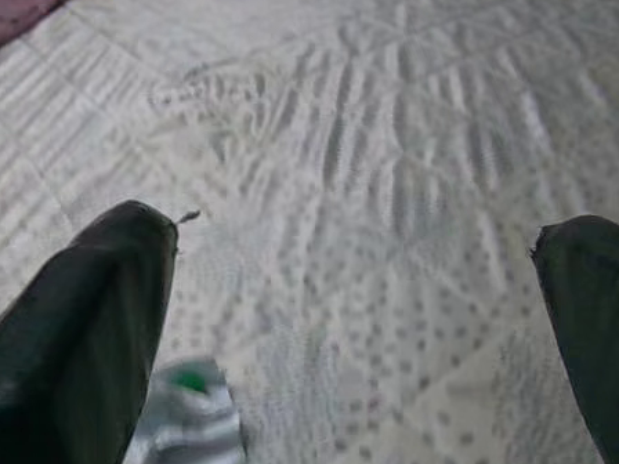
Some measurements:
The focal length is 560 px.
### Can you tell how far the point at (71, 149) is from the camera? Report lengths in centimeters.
59.8

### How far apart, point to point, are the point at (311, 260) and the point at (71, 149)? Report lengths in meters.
0.315

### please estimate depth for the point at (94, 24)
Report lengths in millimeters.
851

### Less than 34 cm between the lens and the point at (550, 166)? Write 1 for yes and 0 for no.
0

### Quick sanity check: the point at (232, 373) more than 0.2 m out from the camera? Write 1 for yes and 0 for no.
1

